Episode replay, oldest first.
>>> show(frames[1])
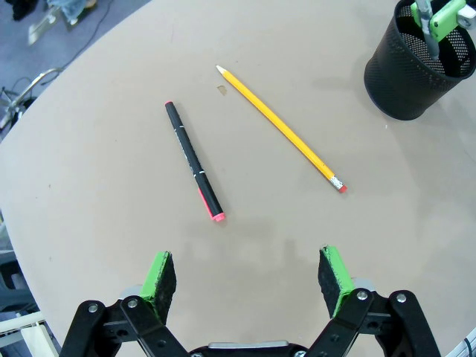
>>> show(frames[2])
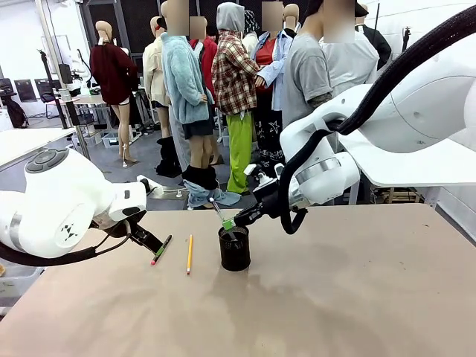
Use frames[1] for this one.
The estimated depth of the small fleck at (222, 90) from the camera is 0.268 metres.
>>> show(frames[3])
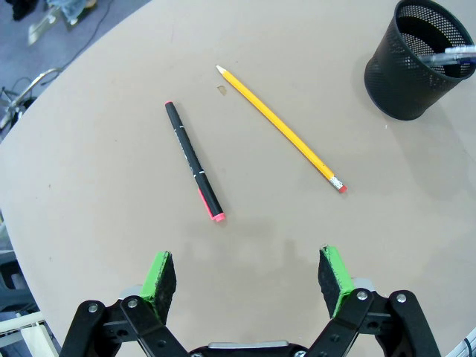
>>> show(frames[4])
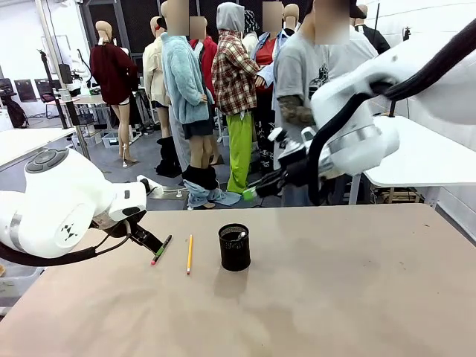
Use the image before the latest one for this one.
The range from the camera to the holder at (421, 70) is 0.154 metres.
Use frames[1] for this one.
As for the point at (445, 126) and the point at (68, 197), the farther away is the point at (68, 197).
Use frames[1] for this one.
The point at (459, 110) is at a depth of 0.228 metres.
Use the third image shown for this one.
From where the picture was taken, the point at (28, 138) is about 0.306 metres away.
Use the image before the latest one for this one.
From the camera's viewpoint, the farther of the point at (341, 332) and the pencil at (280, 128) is the pencil at (280, 128).
